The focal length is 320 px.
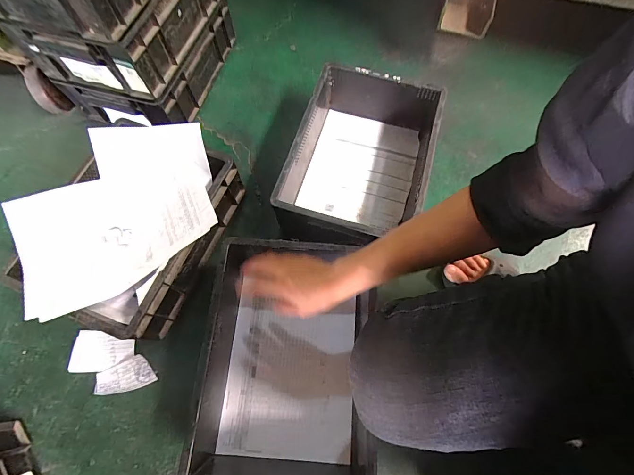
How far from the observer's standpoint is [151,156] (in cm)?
58.4

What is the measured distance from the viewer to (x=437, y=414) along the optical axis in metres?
0.25

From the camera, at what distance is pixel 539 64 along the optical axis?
2.339 ft

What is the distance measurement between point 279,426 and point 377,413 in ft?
1.02

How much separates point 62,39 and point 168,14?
17.3cm

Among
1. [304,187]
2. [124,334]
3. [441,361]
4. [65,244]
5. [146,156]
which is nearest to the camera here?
[441,361]

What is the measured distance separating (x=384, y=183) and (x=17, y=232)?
2.111 ft

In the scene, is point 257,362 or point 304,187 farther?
point 304,187

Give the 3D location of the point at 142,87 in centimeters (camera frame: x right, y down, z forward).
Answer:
(-31.3, -26.9, 58.8)

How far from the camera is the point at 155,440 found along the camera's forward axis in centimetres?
52.2

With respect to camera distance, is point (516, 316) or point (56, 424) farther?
point (56, 424)

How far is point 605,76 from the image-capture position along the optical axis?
0.601ft

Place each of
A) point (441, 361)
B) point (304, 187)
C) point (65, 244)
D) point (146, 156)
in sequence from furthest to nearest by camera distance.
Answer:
1. point (304, 187)
2. point (146, 156)
3. point (65, 244)
4. point (441, 361)

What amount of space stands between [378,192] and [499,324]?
426 millimetres

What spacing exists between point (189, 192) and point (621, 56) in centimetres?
54.5

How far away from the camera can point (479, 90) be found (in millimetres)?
749

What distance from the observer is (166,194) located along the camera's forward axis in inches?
22.53

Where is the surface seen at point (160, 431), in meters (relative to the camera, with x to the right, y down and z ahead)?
(-0.258, 0.320, 0.528)

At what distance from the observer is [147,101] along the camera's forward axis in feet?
2.01

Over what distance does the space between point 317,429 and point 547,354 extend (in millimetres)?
382

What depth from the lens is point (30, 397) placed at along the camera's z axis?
0.55m

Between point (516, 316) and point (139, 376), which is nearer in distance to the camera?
point (516, 316)

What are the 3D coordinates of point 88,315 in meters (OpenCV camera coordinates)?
(-0.341, 0.118, 0.484)
